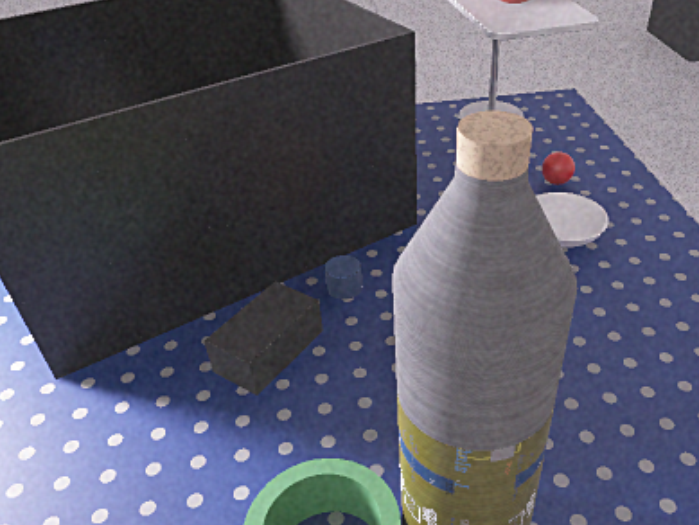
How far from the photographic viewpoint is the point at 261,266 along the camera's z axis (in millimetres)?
658

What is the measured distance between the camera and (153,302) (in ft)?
2.007

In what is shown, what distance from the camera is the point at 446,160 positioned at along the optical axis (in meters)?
0.857

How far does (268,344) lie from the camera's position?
0.554 m

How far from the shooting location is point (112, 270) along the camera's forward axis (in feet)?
1.880

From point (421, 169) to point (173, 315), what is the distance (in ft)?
1.238

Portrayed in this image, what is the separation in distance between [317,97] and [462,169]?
13.99 inches

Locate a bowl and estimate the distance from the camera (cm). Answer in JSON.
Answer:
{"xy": [574, 218], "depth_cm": 72.6}

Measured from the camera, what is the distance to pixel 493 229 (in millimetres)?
264

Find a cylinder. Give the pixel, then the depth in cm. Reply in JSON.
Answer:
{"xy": [344, 277], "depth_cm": 63.6}

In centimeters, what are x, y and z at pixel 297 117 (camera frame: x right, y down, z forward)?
(-4.6, -13.0, 59.3)

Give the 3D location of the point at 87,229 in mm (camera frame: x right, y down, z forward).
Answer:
(-210, -27, 543)

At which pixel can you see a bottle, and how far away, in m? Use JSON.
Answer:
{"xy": [478, 358], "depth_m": 0.280}

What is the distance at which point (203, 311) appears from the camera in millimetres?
648

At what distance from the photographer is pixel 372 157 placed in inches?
26.07
